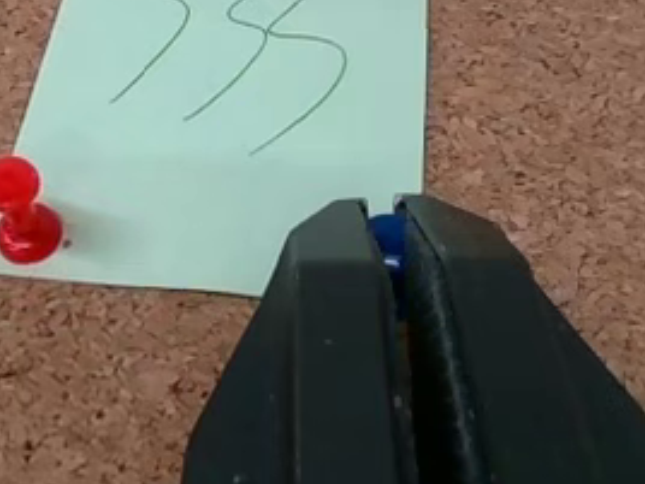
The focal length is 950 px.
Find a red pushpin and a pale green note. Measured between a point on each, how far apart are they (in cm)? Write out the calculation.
Red pushpin: pixel (27, 234), depth ~ 10.8 cm
Pale green note: pixel (232, 83), depth ~ 12.4 cm
Gap across the image ~ 2.9 cm
Depth gap = 12.4 - 10.8 = 1.6 cm
Distance = sqrt(gap across the image**2 + depth gap**2) = sqrt(2.9**2 + 1.6**2) = 3.3 cm
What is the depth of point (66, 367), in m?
0.100
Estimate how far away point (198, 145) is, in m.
0.118
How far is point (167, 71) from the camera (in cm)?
12.5
